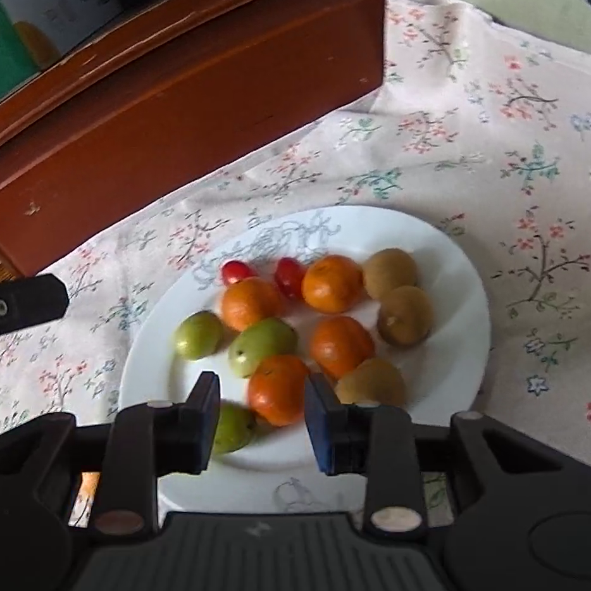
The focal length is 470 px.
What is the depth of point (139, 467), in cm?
7.1
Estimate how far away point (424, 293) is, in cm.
21.2
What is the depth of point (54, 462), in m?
0.071
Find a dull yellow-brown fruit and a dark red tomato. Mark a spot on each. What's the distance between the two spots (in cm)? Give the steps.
Dull yellow-brown fruit: pixel (405, 308), depth: about 20.8 cm
Dark red tomato: pixel (289, 274), depth: about 26.6 cm
Gap in the image plane: about 5.2 cm
Depth gap = 26.6 - 20.8 = 5.8 cm
Total distance = sqrt(gap in the image plane^2 + depth gap^2) = sqrt(5.2^2 + 5.8^2) = 7.8 cm
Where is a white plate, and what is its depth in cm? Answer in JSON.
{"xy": [275, 474], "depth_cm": 19.5}
